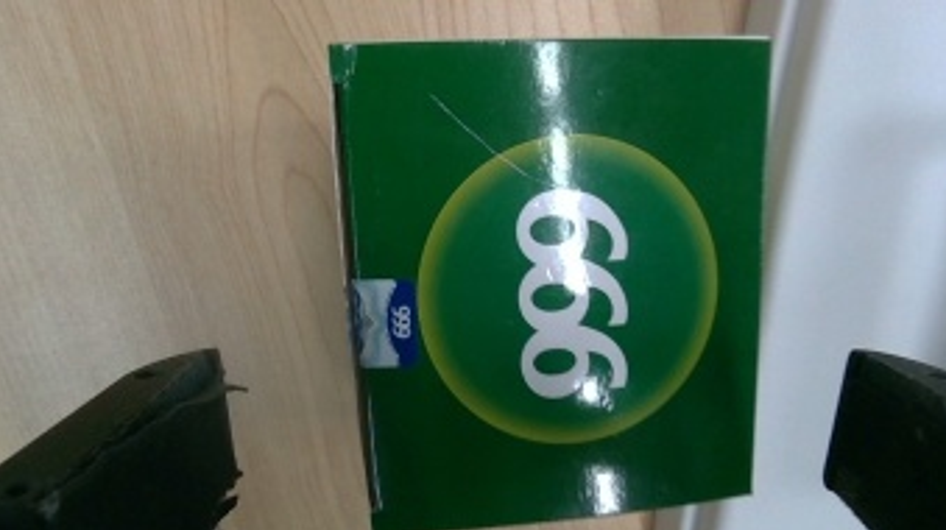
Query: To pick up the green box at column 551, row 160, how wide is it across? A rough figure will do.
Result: 7cm
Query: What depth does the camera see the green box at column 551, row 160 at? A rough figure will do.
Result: 10cm
